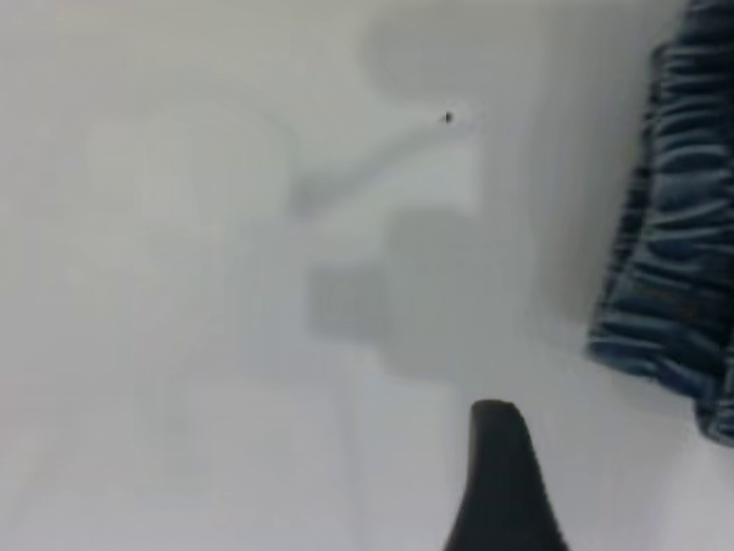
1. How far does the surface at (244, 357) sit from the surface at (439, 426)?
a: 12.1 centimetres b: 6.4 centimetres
b: 6.4 centimetres
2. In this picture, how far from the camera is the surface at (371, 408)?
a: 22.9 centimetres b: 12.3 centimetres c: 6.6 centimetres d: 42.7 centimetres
a: 22.9 centimetres
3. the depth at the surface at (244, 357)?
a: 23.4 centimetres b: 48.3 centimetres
a: 23.4 centimetres
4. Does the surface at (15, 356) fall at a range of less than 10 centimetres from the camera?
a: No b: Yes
a: No
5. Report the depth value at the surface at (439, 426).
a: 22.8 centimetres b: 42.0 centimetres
a: 22.8 centimetres
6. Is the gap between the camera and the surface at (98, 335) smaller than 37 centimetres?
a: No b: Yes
b: Yes
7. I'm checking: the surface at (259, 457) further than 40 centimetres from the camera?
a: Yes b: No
b: No
